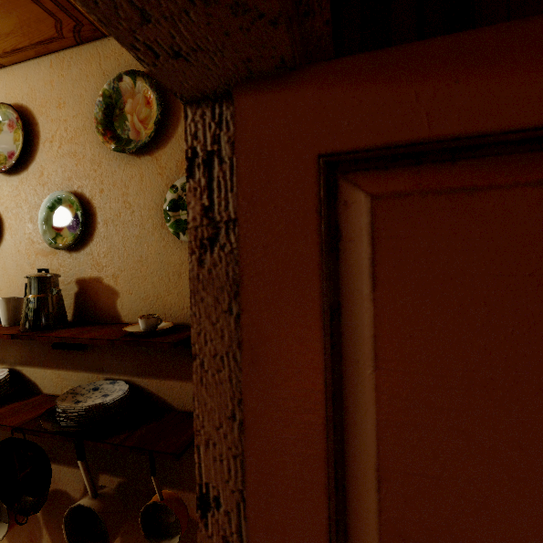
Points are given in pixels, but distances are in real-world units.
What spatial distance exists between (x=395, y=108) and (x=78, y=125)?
1.60m

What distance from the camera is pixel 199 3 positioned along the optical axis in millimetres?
338

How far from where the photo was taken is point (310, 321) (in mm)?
474

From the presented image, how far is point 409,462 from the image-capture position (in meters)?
0.44

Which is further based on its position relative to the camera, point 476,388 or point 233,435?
point 233,435

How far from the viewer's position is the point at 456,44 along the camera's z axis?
0.41m

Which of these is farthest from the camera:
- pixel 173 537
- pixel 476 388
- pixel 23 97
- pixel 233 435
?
pixel 23 97

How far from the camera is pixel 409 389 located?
17.4 inches

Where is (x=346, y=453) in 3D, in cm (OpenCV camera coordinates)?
(12, 30, 49)

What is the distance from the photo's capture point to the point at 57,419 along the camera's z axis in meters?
1.18

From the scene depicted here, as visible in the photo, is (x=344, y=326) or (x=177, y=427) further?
(x=177, y=427)

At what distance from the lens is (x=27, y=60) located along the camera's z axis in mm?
1494

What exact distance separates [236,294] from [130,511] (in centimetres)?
156

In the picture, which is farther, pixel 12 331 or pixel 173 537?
pixel 12 331

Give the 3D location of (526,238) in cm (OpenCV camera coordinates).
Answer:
(34, -4, 40)

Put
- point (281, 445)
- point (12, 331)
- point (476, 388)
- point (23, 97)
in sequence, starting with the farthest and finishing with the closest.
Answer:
point (23, 97)
point (12, 331)
point (281, 445)
point (476, 388)

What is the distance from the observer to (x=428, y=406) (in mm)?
435

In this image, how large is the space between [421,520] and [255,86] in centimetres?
72

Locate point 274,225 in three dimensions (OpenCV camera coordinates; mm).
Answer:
(4, -76, 483)

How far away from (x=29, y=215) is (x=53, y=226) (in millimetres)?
192

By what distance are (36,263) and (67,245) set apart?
275mm

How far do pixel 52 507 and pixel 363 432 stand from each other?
198 cm

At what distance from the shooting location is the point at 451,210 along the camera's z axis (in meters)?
0.42
